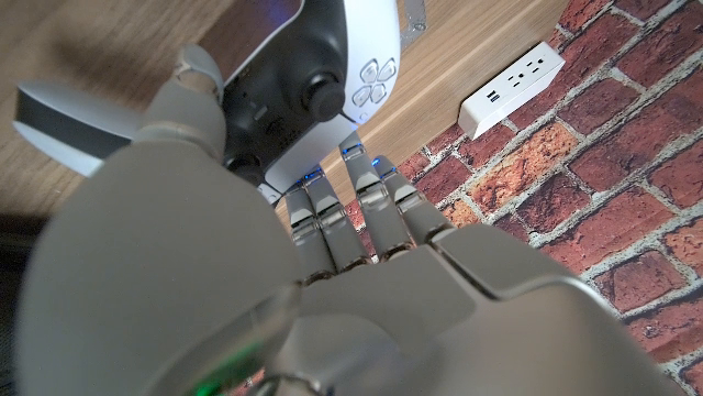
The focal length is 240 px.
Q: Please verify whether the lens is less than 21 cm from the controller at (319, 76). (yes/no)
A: yes
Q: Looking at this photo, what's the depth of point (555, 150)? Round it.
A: around 40 cm
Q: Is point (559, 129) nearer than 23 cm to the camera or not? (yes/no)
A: no
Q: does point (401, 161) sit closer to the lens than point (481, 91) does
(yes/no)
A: no
